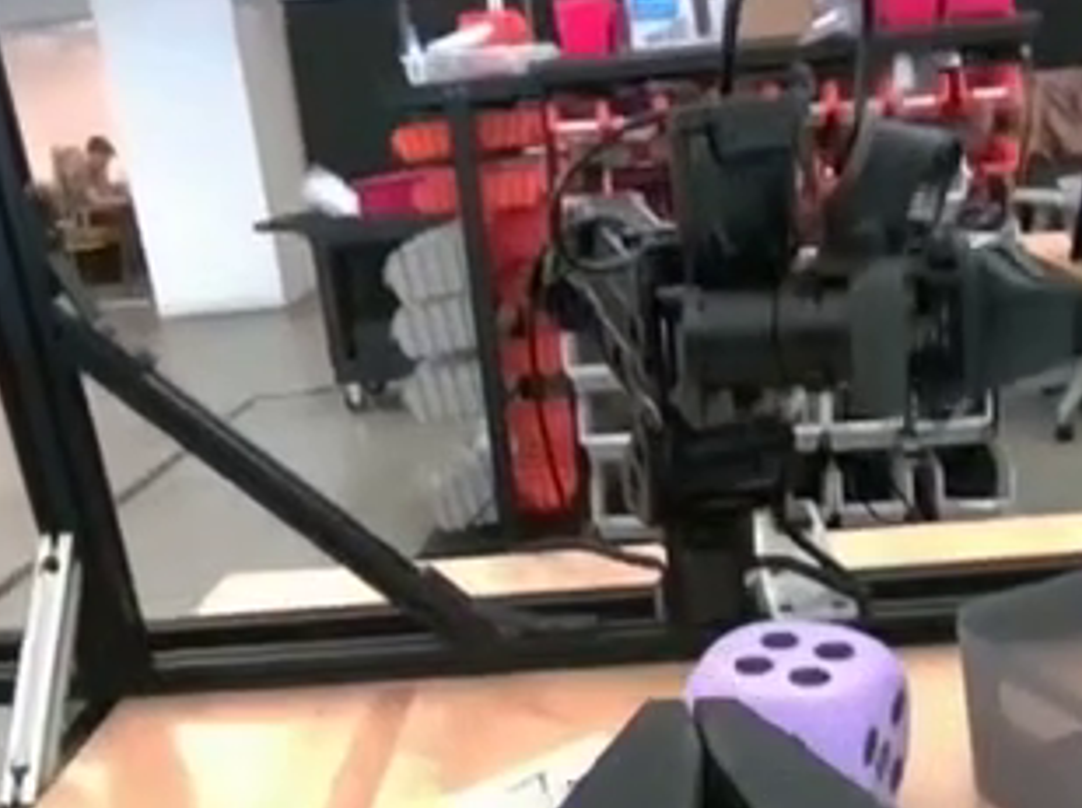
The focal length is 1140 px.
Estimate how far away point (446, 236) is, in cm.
262.9
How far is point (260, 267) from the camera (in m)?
5.00
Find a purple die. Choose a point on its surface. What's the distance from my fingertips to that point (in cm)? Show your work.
Where the fingertips would meet: pixel (683, 741), depth: about 10.9 cm
Purple die: pixel (803, 669), depth: about 47.1 cm
Ahead = object depth - fingertip depth = 47.1 - 10.9 = 36.2 cm
Right of the fingertips: about 8.5 cm
Down from the fingertips: about 3.2 cm
Straight-line distance = sqrt(ahead^2 + right^2 + down^2) = sqrt(36.2^2 + 8.5^2 + 3.2^2) = 37.3 cm
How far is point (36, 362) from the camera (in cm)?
60.7
